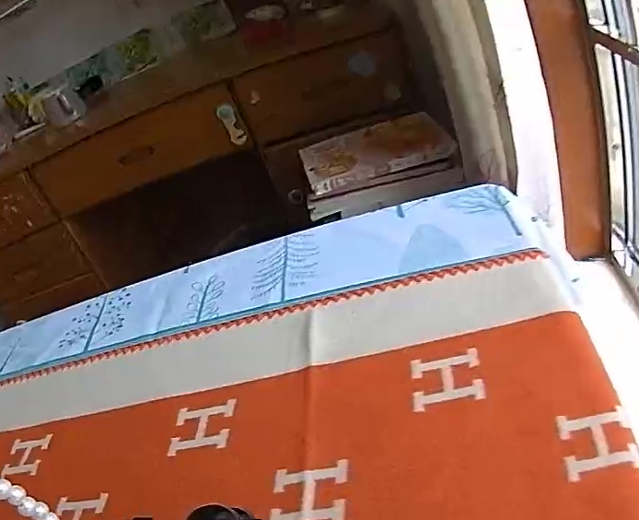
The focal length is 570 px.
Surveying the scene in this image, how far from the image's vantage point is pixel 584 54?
0.754 m

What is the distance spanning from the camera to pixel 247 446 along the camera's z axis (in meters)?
0.354

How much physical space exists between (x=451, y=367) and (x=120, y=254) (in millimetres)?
1190

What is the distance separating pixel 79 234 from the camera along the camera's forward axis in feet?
4.138

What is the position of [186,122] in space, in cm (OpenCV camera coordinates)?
(-25.7, -28.9, 111.8)

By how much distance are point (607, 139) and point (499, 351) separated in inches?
24.49

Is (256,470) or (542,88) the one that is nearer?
(256,470)

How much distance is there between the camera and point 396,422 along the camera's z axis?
335mm

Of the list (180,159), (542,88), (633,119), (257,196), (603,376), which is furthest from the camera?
(257,196)

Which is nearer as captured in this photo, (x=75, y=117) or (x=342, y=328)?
(x=342, y=328)

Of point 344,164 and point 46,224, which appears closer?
point 344,164

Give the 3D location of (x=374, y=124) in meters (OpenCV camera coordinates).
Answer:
(0.115, -0.270, 1.099)

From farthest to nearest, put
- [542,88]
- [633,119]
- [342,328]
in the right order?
[633,119], [542,88], [342,328]

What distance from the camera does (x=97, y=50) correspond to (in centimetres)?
152.0

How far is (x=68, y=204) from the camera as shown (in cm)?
120.3

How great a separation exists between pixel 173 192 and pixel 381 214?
2.963ft

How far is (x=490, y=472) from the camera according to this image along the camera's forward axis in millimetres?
287

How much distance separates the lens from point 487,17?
1.841 feet

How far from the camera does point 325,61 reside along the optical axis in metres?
1.056

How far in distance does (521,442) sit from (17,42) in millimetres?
1721

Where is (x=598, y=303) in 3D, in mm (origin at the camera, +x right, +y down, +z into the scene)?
(468, 44, 861)

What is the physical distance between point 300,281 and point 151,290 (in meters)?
0.174

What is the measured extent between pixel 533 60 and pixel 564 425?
1.619 ft
